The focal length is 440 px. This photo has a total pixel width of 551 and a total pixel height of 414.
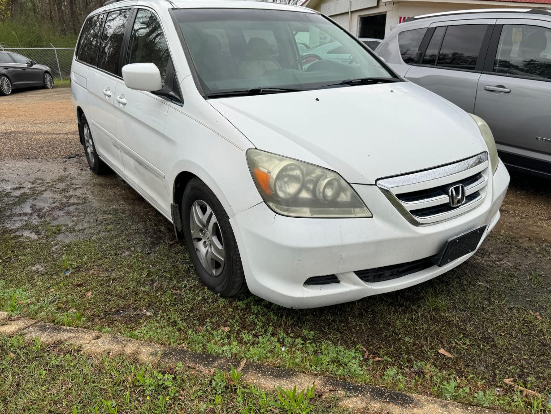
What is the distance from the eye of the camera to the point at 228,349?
2.28 m

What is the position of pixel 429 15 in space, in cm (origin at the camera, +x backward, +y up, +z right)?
(-528, 229, 185)

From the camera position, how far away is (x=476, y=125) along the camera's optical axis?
2.92 m

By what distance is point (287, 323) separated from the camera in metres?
2.54

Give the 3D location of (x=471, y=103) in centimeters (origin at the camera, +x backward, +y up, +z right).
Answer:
(-461, 109, 206)

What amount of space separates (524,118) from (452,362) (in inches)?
115

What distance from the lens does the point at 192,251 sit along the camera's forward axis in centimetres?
295

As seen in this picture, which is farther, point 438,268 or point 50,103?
point 50,103

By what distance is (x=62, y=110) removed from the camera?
1077 cm

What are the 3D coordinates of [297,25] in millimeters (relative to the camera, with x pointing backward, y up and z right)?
(-3535, 1452, 173)

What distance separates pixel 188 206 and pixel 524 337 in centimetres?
208

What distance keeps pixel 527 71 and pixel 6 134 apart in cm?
788

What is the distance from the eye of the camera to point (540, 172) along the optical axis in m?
4.20

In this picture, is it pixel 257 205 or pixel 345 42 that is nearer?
pixel 257 205

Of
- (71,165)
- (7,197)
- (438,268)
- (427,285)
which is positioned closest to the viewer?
(438,268)

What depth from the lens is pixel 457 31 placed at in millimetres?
4856

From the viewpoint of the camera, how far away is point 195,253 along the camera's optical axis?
292 cm

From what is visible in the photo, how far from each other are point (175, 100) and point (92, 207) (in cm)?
195

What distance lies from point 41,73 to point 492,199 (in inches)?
676

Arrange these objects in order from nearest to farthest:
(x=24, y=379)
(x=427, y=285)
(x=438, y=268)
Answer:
(x=24, y=379) < (x=438, y=268) < (x=427, y=285)

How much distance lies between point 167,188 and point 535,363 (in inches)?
93.0

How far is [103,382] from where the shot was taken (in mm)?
1978

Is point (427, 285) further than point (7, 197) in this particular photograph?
No
